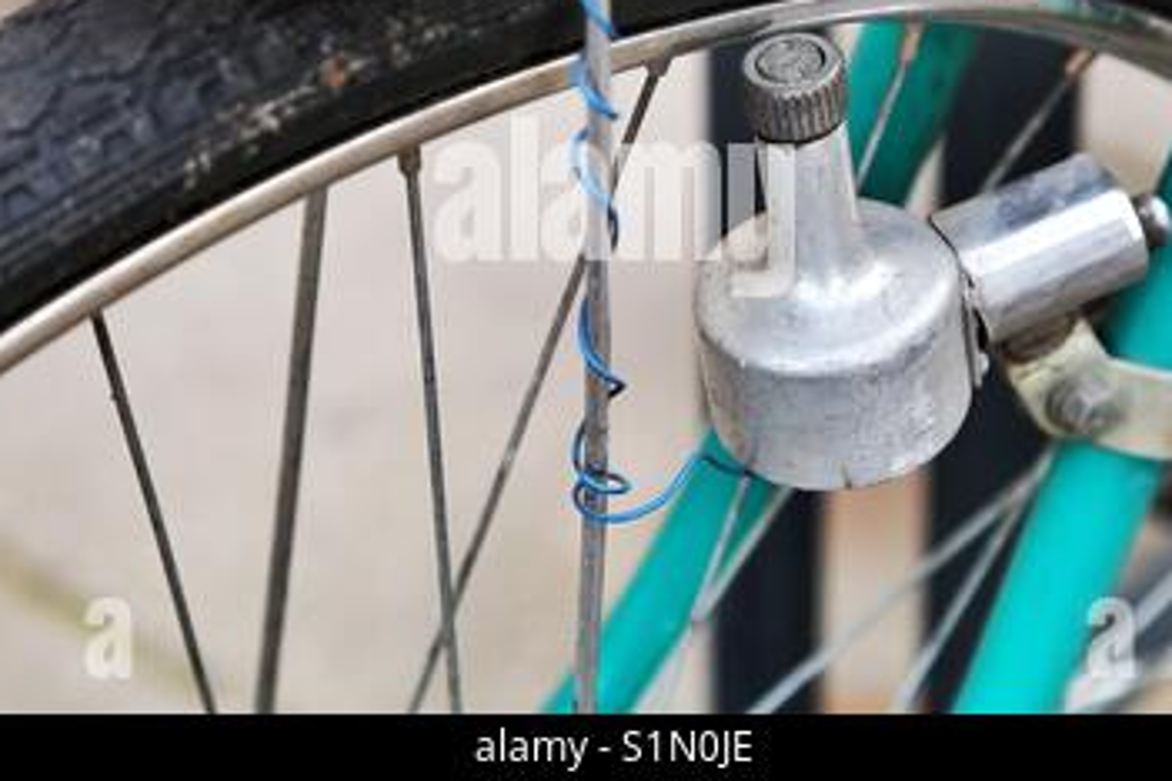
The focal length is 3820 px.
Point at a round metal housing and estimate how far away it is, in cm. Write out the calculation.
Pixel: (1046, 245)
Endpoints: (966, 278), (1136, 208)
Size in pixels = sqrt((1136 - 966)^2 + (278 - 208)^2) = 184 px
Real size: about 2.9 cm
Depth = focal length * real size / size in pixels = 3820 * 2.9 / 184 = 60.2 cm
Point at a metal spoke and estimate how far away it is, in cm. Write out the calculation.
Pixel: (529, 395)
Endpoints: (409, 709), (662, 61)
Size in pixels = sqrt((662 - 409)^2 + (709 - 61)^2) = 696 px
Real size: about 11.5 cm
Depth = focal length * real size / size in pixels = 3820 * 11.5 / 696 = 63.1 cm
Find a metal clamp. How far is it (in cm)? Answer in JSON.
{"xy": [1143, 395], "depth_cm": 63.7}
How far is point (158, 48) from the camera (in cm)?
55.1
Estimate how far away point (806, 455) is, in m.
0.58
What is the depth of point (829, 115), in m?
0.56
